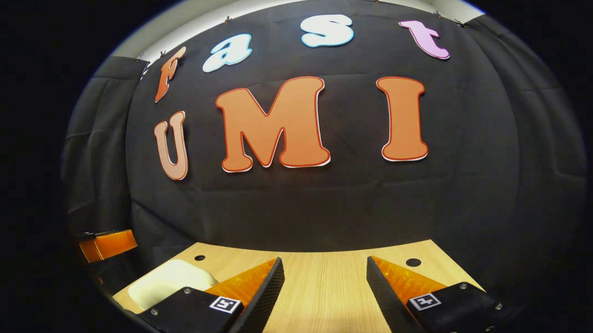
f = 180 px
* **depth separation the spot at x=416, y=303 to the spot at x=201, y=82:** 50.3 centimetres.
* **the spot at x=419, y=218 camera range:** 50.4 centimetres.
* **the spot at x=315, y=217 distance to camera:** 57.5 centimetres.
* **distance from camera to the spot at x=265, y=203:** 59.6 centimetres.
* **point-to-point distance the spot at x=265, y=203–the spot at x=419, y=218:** 55.3 centimetres.
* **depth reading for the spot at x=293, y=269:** 51.7 centimetres.
